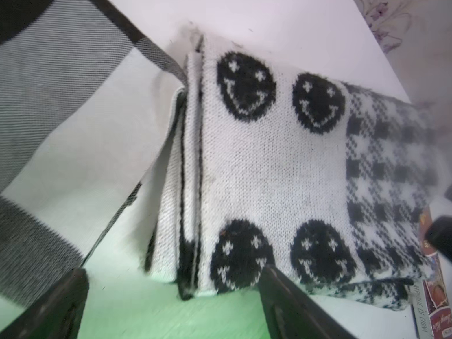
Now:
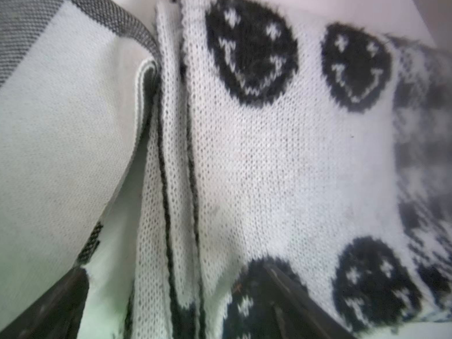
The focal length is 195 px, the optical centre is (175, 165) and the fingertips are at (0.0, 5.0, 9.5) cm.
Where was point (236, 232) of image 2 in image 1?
[225, 199]
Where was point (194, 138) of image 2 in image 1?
[203, 135]
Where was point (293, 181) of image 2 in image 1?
[267, 173]
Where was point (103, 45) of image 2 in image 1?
[152, 75]
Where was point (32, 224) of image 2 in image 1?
[105, 173]
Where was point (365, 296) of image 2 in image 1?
[313, 259]
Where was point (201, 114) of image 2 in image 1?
[209, 122]
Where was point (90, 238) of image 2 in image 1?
[133, 190]
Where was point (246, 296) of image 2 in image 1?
[229, 241]
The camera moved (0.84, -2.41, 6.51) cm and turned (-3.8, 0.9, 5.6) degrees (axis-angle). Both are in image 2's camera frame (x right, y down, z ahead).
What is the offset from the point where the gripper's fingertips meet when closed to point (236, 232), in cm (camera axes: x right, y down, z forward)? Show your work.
Match in image 1: (225, 199)
Lens distortion: small
With the camera's turn undone = (225, 199) rotated by (3.8, -0.9, -5.6) degrees = (224, 181)
Shift in y = 181 - 232 = -51 px
Pixels from centre = 181 - 165 = 16 px
Depth = (focal length · move down - pixels from centre · move ahead) / shift = (195 · (-2.41) - 16 · 6.51) / (-51) = (-469.95 - 104.16) / (-51) = -574.11 / (-51) = 11.3 cm
Right of the camera ≈ 3.5 cm
Down from the camera ≈ 3.7 cm
From the fingertips = (right, down, depth) - fingertips = (3.5, 3.7, 11.3) - (0.0, 5.0, 9.5) = (3.5, -1.3, 1.8) cm
Between the fingers? no
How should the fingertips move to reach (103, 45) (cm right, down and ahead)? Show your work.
Match in image 1: (152, 75)
Lens distortion: small
With the camera's turn undone = (152, 75) rotated by (3.8, -0.9, -5.6) degrees = (138, 62)
Shift in x = 138 - 103 = 35 px
Pixels from centre = 138 - 175 = -37 px
Depth = (focal length · move right - pixels from centre · move ahead) / shift = (195 · 0.84 - (-37) · 6.51) / 35 = (163.8 - (-240.87)) / 35 = 404.67 / 35 = 11.6 cm
Right of the camera ≈ -4.3 cm
Down from the camera ≈ -6.7 cm
From the fingertips = (right, down, depth) - fingertips = (-4.3, -6.7, 11.6) - (0.0, 5.0, 9.5) = (-4.3, -11.7, 2.1) cm
Between the fingers? no
